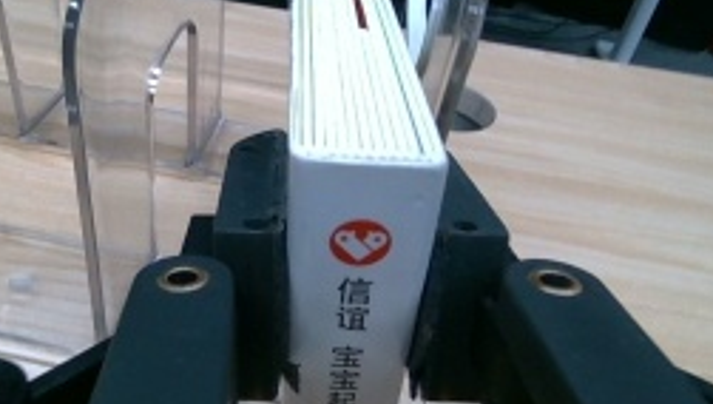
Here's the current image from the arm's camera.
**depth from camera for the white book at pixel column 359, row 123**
71 mm

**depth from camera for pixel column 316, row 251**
73 mm

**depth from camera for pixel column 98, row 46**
138 mm

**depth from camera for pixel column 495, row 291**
80 mm

